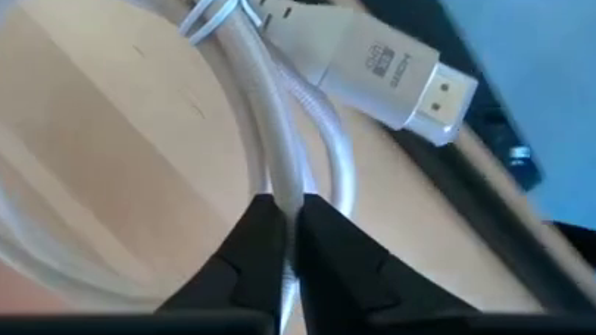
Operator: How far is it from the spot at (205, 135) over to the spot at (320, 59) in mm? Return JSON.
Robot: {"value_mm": 166}
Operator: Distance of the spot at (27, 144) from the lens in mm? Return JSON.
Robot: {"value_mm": 239}
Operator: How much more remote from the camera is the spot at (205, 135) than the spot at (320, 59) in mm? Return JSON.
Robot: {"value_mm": 156}
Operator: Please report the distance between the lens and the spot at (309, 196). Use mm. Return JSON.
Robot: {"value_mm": 105}
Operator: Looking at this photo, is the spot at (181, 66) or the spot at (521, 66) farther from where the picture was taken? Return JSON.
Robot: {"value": "spot at (521, 66)"}
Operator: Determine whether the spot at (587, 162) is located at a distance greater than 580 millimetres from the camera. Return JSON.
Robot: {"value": true}
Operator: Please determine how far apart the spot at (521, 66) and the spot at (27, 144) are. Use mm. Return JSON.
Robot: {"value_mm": 1243}
